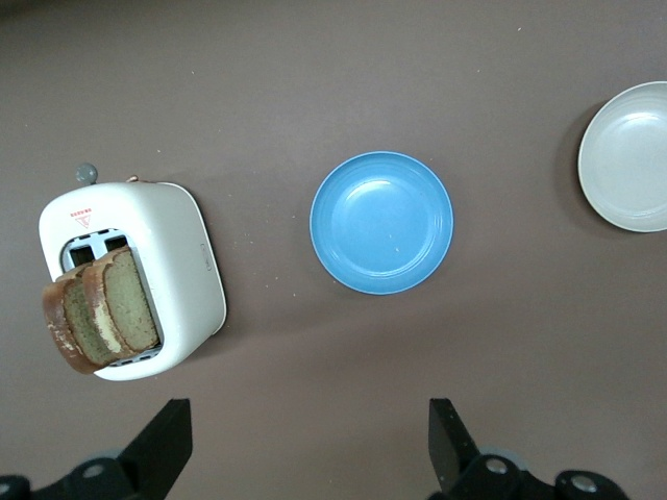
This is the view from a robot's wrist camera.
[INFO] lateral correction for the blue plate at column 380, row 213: right
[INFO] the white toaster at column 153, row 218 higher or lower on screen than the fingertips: higher
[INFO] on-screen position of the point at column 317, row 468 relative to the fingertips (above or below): below
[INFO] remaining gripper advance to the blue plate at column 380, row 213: 42.1 centimetres
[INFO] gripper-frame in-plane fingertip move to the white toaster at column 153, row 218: left by 19.4 centimetres; up by 7.7 centimetres
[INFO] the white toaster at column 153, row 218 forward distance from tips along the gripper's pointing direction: 29.0 centimetres
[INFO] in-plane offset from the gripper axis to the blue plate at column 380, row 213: right by 7.2 centimetres; up by 8.5 centimetres
